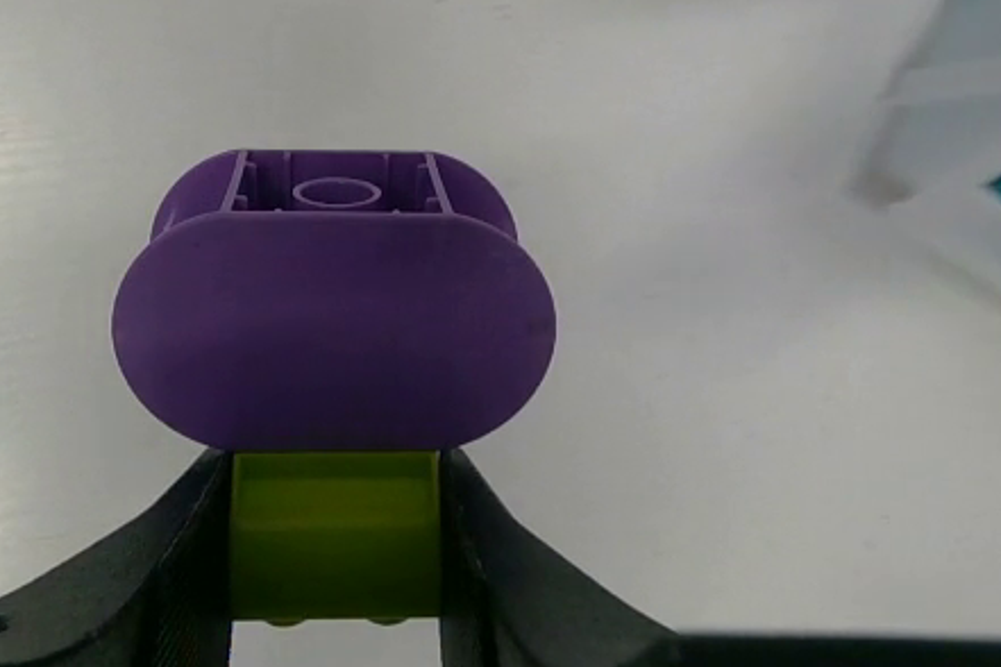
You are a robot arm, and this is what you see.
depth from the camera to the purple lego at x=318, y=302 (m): 0.125
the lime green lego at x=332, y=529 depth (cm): 13.2
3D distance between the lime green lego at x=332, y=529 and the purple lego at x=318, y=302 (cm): 3.4
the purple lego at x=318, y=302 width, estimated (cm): 6.2
